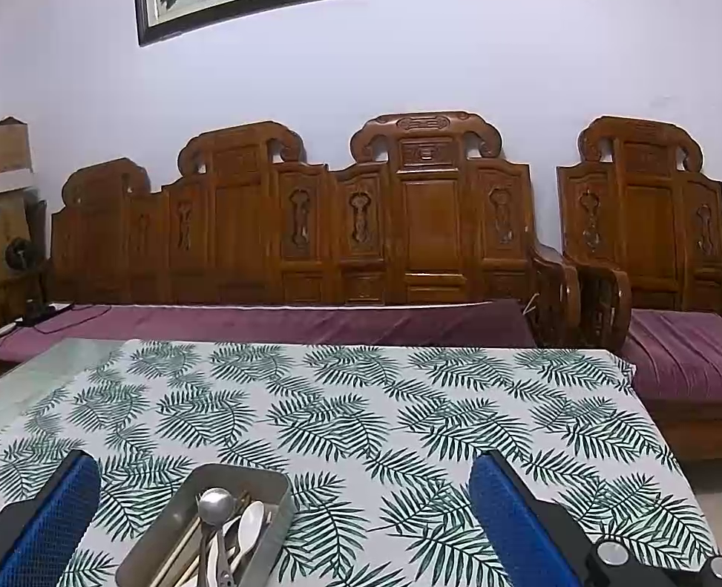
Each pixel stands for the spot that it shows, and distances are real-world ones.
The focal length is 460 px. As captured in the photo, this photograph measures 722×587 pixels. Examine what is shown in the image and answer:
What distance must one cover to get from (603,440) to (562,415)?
8.8 cm

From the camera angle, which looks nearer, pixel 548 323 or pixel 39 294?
pixel 548 323

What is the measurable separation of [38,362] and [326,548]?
3.092ft

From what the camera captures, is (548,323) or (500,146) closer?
(548,323)

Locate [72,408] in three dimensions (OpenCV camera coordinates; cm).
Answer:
(-54.1, 21.4, 72.0)

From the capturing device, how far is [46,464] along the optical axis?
0.548 meters

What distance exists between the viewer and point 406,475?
55.1 cm

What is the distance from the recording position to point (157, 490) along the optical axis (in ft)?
1.689

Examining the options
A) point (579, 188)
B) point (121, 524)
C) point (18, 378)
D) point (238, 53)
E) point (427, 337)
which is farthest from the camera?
point (238, 53)

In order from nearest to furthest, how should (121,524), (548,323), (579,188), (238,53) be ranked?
(121,524) < (548,323) < (579,188) < (238,53)

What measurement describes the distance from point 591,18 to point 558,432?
1.495 m

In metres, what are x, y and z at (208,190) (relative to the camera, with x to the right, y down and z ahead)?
(-0.587, -0.415, 1.701)

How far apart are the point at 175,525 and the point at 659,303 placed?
160.5cm

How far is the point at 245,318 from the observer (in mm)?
1509

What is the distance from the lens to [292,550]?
429 millimetres

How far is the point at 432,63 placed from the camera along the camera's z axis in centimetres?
146.7

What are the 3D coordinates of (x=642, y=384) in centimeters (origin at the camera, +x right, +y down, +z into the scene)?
(66.4, 18.9, 90.1)

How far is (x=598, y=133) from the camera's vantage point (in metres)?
1.385

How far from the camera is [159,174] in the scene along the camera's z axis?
1.772m

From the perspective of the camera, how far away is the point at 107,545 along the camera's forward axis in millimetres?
411

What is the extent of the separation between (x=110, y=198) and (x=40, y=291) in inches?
23.67

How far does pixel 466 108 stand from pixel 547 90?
0.313 metres

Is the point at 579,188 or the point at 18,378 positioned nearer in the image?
the point at 18,378
